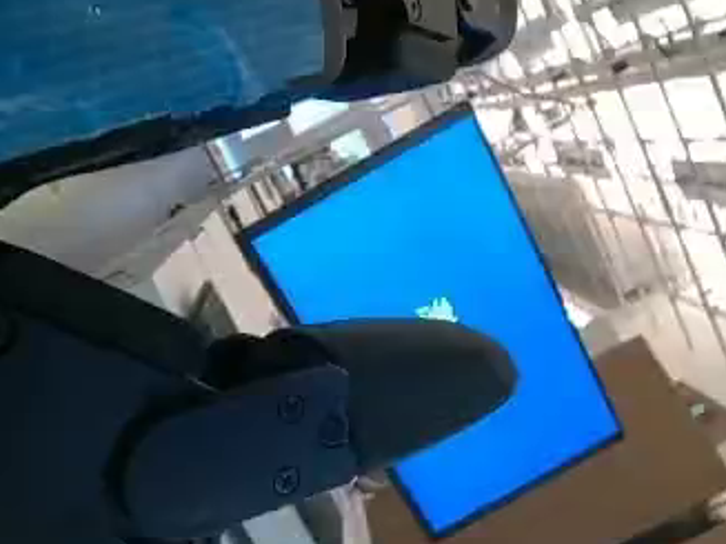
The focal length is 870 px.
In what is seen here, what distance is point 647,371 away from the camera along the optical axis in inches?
164.39

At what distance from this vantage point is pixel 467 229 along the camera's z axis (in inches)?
46.17

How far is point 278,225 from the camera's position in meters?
1.093

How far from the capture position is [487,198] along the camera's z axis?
1.169 meters

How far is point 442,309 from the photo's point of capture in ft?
3.931

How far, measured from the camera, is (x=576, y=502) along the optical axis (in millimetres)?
3728

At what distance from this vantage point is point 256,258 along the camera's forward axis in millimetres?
1098

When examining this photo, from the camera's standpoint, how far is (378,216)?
1.129 m

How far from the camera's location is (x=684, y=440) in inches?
153.73
